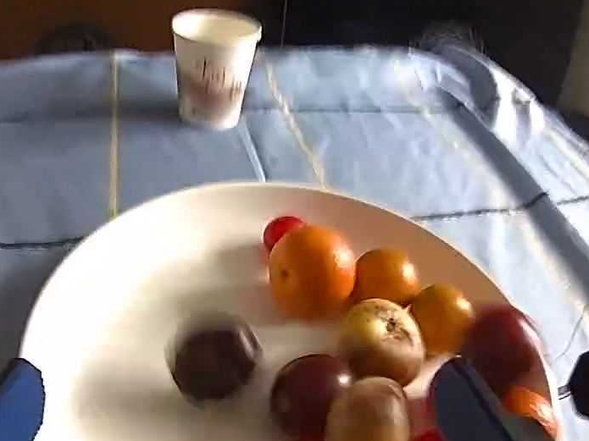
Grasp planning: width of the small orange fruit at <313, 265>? 44 mm
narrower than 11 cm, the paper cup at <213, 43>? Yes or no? Yes
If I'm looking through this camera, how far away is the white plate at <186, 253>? 298 mm
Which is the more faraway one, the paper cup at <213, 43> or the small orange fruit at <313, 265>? The paper cup
